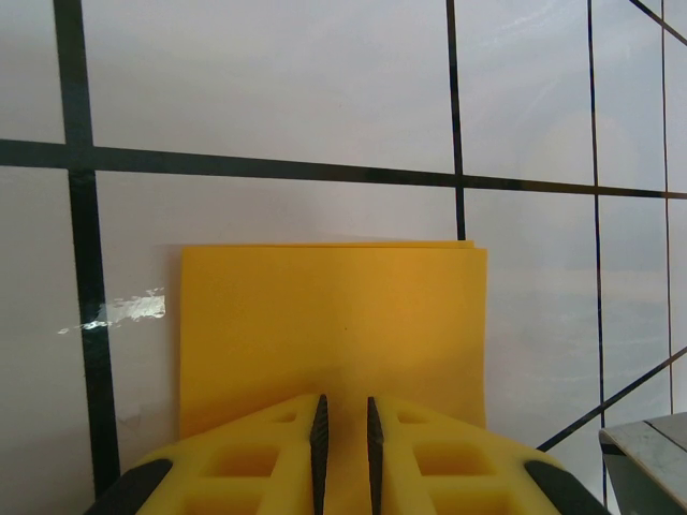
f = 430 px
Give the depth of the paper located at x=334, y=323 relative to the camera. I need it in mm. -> about 97 millimetres
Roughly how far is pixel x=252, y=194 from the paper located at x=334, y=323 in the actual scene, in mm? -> about 34 millimetres
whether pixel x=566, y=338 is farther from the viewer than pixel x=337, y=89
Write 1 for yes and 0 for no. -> 1
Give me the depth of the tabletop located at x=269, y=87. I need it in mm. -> about 91 millimetres
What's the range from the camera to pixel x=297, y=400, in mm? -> about 85 millimetres
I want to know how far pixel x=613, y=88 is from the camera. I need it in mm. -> about 203 millimetres
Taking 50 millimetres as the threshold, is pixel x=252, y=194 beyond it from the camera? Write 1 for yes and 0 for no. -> 1
